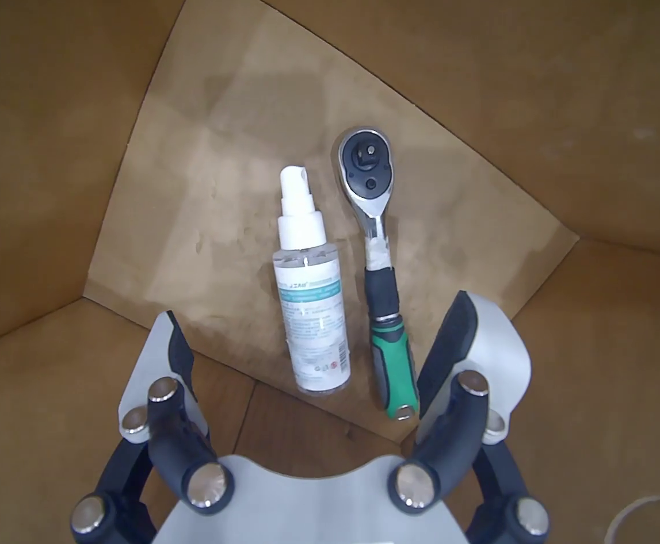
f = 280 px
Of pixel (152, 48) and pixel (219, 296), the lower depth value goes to pixel (152, 48).
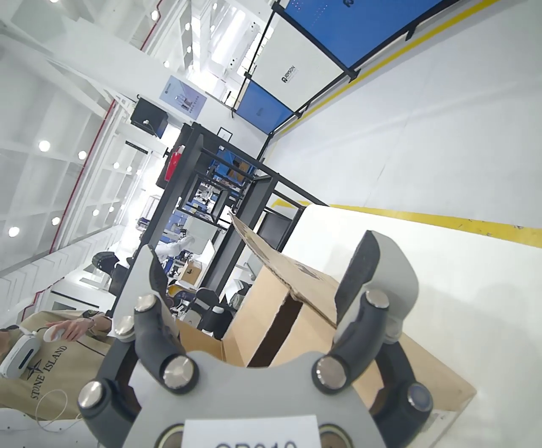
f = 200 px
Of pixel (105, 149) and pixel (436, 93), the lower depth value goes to pixel (436, 93).
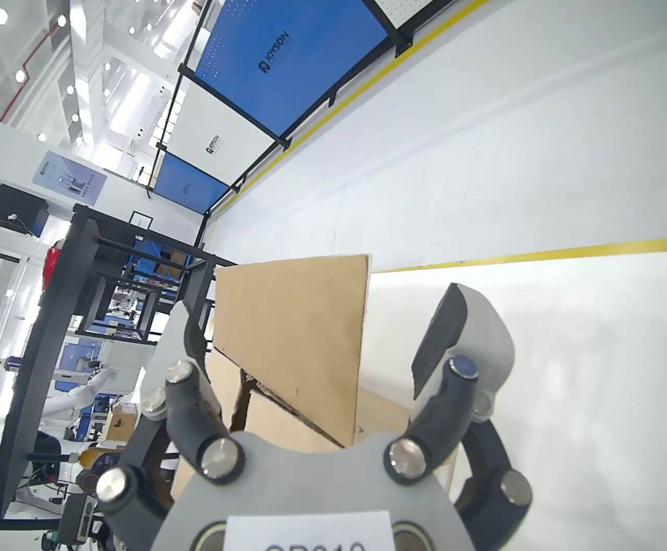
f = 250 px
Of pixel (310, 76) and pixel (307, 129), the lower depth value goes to pixel (310, 76).
